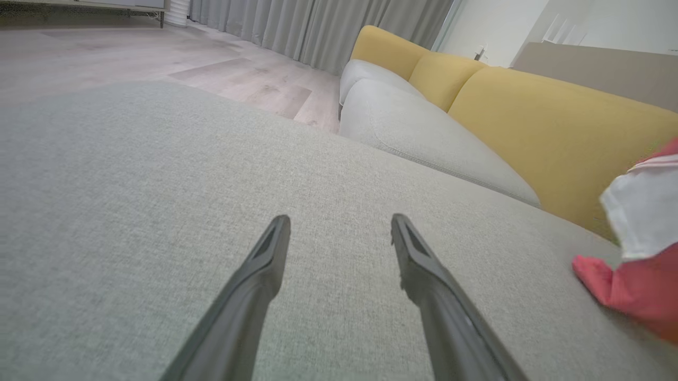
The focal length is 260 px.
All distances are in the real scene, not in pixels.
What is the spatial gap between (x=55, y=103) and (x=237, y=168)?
20.4 cm

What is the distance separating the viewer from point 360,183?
0.982ft

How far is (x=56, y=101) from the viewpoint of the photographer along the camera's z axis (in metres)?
0.25

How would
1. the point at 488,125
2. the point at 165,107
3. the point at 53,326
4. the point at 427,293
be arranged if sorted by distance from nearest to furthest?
the point at 427,293 < the point at 53,326 < the point at 165,107 < the point at 488,125

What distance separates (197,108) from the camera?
0.33 meters

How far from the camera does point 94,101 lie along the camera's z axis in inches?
10.62

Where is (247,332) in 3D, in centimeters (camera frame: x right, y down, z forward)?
(-2.3, 3.3, 6.5)

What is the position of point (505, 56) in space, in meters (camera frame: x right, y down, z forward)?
(1.122, -0.992, 1.710)

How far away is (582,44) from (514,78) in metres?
0.81

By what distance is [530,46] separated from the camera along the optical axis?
150.1 centimetres

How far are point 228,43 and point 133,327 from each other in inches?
129.77

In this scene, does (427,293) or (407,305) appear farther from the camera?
(407,305)

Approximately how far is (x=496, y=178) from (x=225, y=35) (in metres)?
3.46

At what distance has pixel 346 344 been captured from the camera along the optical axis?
15.3 centimetres

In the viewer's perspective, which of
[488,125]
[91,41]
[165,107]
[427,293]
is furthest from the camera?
[91,41]

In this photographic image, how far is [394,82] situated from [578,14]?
3.698ft

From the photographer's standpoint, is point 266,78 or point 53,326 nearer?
point 53,326

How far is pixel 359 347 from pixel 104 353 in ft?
0.42

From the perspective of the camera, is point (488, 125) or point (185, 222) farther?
point (488, 125)

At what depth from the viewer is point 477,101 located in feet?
4.31

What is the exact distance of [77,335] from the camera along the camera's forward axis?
11.4 centimetres

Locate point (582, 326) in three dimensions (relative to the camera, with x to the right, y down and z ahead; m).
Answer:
(0.229, 0.117, 0.232)

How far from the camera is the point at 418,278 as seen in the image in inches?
3.19
